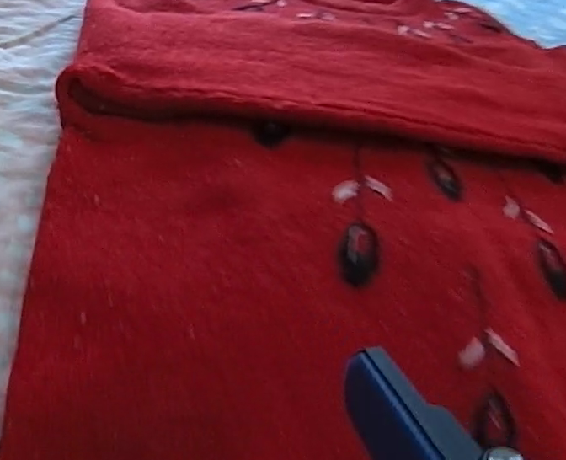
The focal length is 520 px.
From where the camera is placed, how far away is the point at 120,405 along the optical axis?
142 mm

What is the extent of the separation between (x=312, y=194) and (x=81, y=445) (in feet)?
0.429

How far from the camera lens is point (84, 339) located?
15.2cm

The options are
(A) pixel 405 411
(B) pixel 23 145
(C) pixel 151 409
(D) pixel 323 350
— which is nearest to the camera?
(A) pixel 405 411

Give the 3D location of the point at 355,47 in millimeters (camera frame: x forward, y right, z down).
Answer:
(292, 48, -106)

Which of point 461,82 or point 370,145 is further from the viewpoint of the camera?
point 461,82

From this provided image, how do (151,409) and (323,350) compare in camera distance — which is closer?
(151,409)

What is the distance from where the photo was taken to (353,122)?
9.19 inches

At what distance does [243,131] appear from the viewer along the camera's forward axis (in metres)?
0.227

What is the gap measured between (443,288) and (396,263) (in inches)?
0.84

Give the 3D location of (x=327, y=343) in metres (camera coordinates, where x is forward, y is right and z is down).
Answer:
(0.169, 0.016, 0.037)

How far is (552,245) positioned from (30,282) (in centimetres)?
22.3

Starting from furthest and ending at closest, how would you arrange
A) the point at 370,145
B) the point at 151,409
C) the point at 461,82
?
the point at 461,82, the point at 370,145, the point at 151,409

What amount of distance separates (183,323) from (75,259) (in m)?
0.045

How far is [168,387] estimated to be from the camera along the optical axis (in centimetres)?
14.9

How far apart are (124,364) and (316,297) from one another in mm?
69

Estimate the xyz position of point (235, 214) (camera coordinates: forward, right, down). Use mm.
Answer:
(197, -18, -6)

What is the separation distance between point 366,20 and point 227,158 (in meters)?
0.206

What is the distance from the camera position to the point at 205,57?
250 millimetres

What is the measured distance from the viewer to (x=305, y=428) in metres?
0.151

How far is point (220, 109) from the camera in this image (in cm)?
22.6

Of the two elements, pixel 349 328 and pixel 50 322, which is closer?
pixel 50 322

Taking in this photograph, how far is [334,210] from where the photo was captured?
208 millimetres
